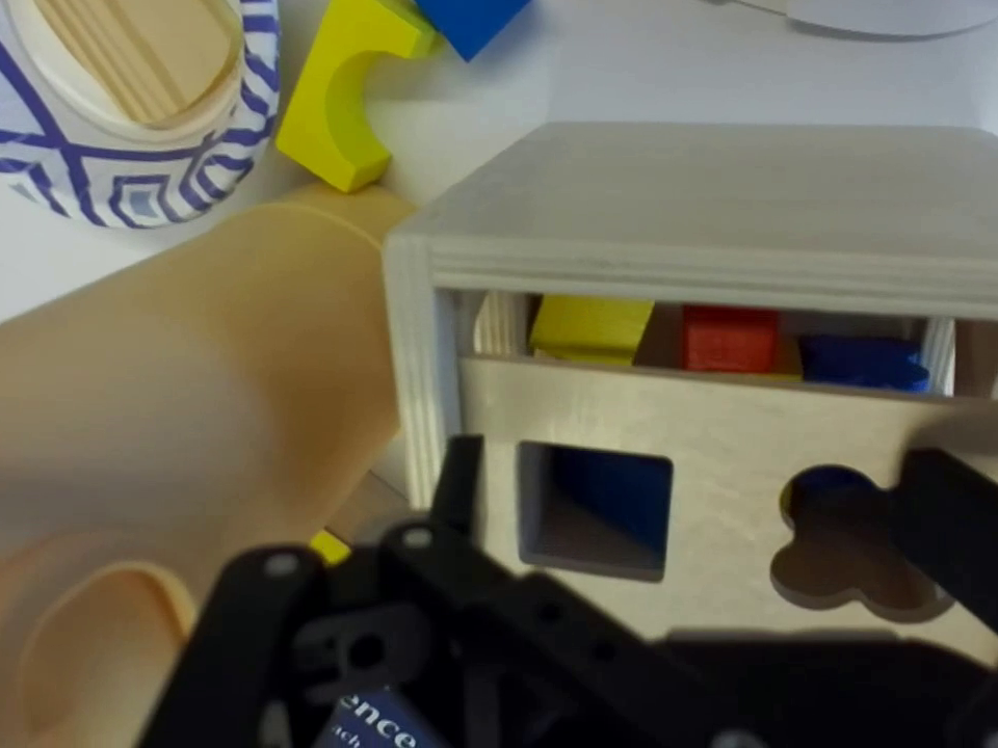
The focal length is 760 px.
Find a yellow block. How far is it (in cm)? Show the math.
Location: (586, 328)
Opposite edges: (533, 325), (644, 333)
Apparent size = √((644 − 533)² + (333 − 325)²) = 111 px
Real size ≈ 3.1 cm
Depth = focal length × real size / apparent size = 760 × 3.1 / 111 = 21.2 cm
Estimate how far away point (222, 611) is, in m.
0.098
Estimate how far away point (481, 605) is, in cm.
9.3
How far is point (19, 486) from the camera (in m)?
0.126
